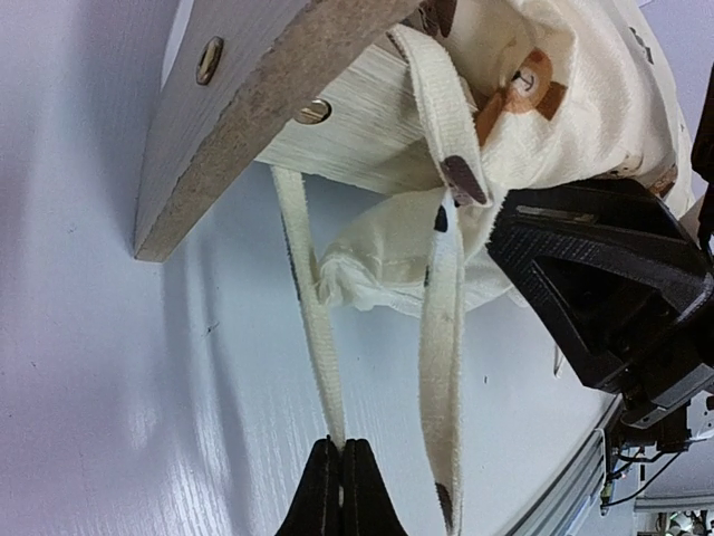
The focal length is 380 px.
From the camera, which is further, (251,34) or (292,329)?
(292,329)

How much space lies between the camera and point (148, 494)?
11.9 cm

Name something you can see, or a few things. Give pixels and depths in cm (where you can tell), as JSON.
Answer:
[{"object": "wider strap", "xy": [442, 335], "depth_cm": 8.7}, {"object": "cream tie strap", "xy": [315, 324]}]

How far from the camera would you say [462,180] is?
0.086 m

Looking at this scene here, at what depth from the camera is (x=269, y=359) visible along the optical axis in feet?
0.561

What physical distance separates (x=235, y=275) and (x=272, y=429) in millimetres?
74

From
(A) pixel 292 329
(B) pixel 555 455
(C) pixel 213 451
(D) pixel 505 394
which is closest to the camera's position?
(C) pixel 213 451

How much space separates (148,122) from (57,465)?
0.515 feet

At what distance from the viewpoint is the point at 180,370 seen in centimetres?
14.4

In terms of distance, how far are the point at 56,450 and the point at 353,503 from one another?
0.119m

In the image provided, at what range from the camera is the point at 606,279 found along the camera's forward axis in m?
0.120

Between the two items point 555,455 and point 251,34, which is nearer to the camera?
point 251,34

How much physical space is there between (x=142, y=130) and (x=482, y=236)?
157 mm

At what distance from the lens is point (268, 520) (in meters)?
0.146

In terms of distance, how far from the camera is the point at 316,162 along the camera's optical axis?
0.350 feet

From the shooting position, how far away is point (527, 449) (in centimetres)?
29.8

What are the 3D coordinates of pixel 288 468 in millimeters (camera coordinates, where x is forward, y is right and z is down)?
(161, -27, 98)

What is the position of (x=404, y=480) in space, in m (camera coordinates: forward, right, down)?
(0.202, 0.035, 0.132)
